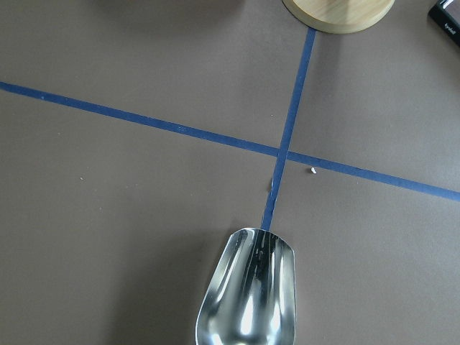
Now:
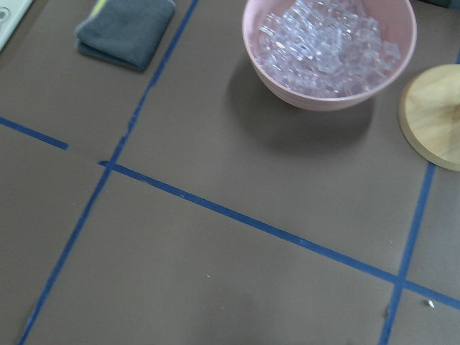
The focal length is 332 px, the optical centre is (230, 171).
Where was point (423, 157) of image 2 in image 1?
[303, 23]
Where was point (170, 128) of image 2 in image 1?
[19, 22]
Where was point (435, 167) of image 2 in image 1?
[315, 32]
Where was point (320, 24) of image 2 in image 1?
out of view
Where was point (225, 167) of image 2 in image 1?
[88, 59]
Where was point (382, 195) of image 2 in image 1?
[261, 68]
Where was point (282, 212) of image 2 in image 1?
[157, 100]
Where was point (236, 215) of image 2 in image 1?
[106, 110]
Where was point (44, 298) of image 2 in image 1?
out of view
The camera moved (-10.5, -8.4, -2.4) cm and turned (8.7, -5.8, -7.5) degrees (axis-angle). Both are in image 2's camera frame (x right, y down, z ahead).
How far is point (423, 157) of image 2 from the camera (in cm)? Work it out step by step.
Same point in image 1: (303, 23)
Lens distortion: small
With the camera's turn undone = (303, 23) rotated by (-8.7, 5.8, 7.5) degrees = (350, 89)
Shift in x = 350 - 423 = -73 px
Pixels from centre = 350 - 230 = 120 px
Depth = (focal length · move right - pixels from centre · move ahead) / shift = (332 · (-10.5) - 120 · (-2.4)) / (-73) = (-3486 - (-288)) / (-73) = -3198 / (-73) = 43.8 cm
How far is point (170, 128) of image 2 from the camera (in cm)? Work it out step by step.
Same point in image 1: (19, 22)
Lens distortion: small
With the camera's turn undone = (19, 22) rotated by (-8.7, 5.8, 7.5) degrees = (89, 64)
Shift in x = 89 - 170 = -81 px
Pixels from centre = 89 - 230 = -141 px
Depth = (focal length · move right - pixels from centre · move ahead) / shift = (332 · (-10.5) - (-141) · (-2.4)) / (-81) = (-3486 - 338.4) / (-81) = -3824.4 / (-81) = 47.2 cm
